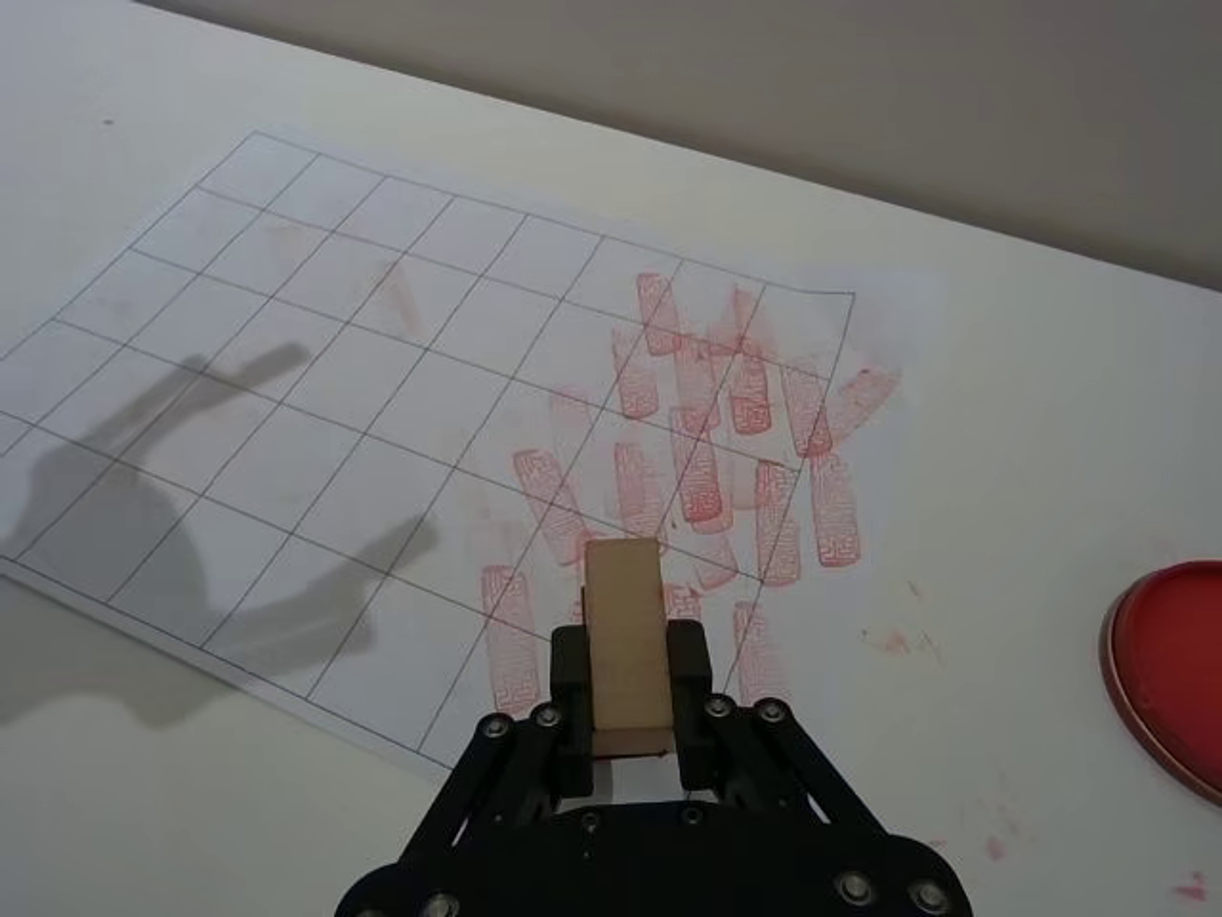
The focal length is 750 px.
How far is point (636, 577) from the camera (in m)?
0.172
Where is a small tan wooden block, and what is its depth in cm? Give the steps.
Position in the image: (625, 612)
Opposite edges: (620, 539), (634, 756)
Span in the image = sqrt((634 - 620)^2 + (756 - 539)^2) = 217 px
Actual span ≈ 4.8 cm
Depth = focal length * actual span / span in the image = 750 * 4.8 / 217 = 16.6 cm
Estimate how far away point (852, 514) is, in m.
0.215
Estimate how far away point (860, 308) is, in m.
0.249
